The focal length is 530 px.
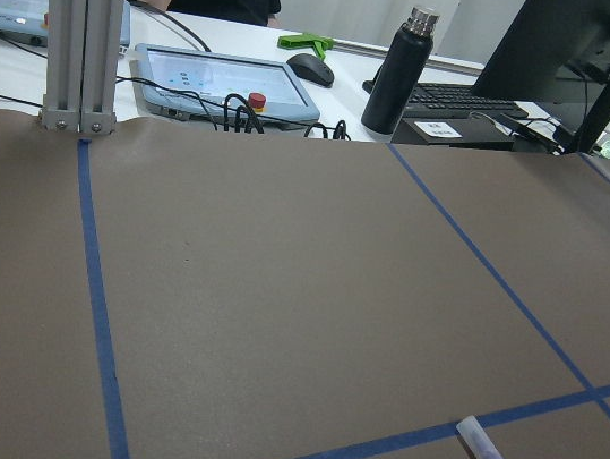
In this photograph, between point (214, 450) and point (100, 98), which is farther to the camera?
point (100, 98)

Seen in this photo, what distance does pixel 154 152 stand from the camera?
1.787 ft

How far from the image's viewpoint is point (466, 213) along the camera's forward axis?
64.8 centimetres

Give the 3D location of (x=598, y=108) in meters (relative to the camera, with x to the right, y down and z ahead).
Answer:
(0.547, -0.227, 0.988)

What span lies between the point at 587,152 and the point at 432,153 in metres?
0.46

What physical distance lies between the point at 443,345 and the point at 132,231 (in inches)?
11.17

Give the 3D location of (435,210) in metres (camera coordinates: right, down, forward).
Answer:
(0.155, -0.023, 0.630)

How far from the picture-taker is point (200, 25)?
116.7 cm

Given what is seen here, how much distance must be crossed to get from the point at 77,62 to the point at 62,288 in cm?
22.4

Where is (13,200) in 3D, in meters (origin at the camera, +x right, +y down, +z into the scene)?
(-0.244, -0.025, 0.432)

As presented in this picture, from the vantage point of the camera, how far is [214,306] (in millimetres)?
412

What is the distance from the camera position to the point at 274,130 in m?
0.87

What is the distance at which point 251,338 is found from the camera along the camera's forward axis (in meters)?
0.40

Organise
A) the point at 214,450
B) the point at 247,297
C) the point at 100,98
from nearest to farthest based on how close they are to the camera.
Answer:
the point at 214,450
the point at 247,297
the point at 100,98

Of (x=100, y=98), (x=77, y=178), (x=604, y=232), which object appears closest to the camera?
(x=77, y=178)

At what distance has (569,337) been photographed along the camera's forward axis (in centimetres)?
52.0

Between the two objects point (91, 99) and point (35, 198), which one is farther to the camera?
point (91, 99)

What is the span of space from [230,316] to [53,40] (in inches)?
11.56

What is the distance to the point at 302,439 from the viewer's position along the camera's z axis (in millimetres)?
349

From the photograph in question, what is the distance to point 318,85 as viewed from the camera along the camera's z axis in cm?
109.3

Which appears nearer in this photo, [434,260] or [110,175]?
[110,175]

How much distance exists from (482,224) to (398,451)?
34.9 centimetres

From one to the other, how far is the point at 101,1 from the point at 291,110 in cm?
46.3
